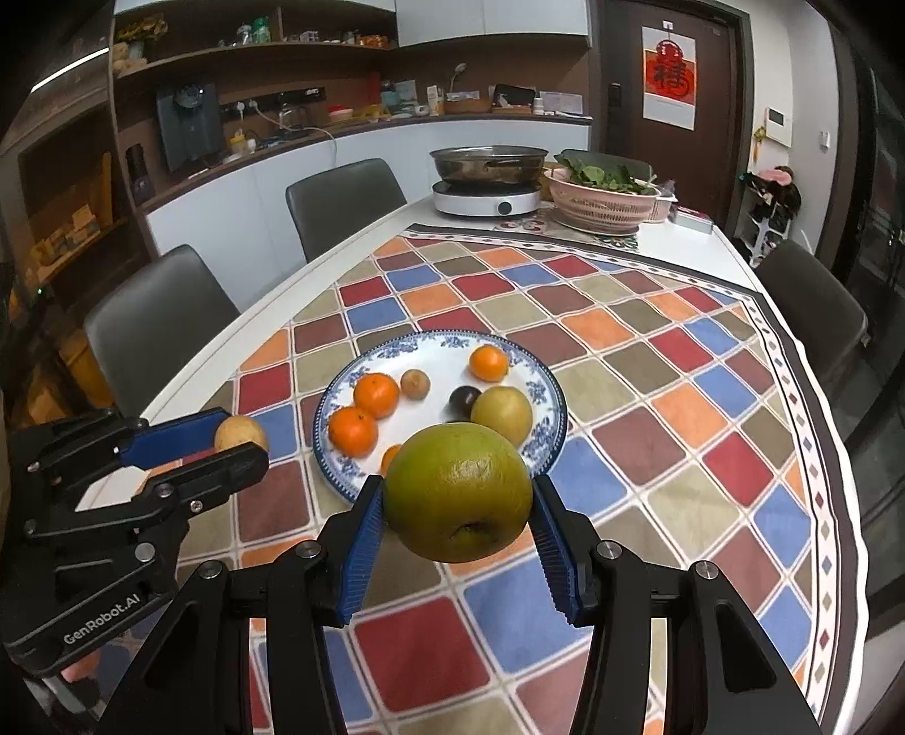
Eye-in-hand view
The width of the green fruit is 4.5cm.
